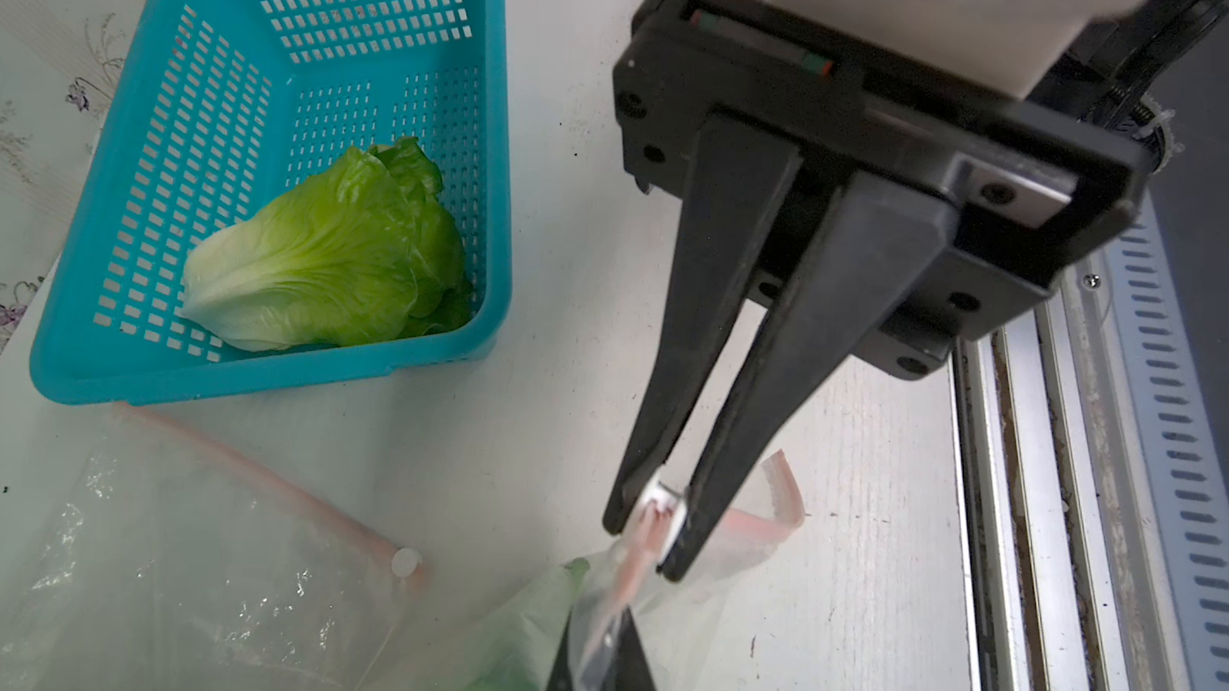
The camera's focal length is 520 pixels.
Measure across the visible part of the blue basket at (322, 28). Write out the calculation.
Actual size ≈ 26.3 cm
Opposite edges: (95, 155), (506, 143)
Size in the image = √((506 - 95)² + (155 - 143)²) = 411 px
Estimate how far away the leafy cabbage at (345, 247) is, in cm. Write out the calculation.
Actual size ≈ 17.6 cm
Opposite edges: (182, 274), (456, 229)
Size in the image = √((456 - 182)² + (274 - 229)²) = 278 px
Depth = focal length × actual size / size in the image = 520 × 17.6 / 278 = 32.9 cm
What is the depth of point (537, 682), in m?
0.272
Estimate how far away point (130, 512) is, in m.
0.348
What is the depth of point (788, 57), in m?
0.105
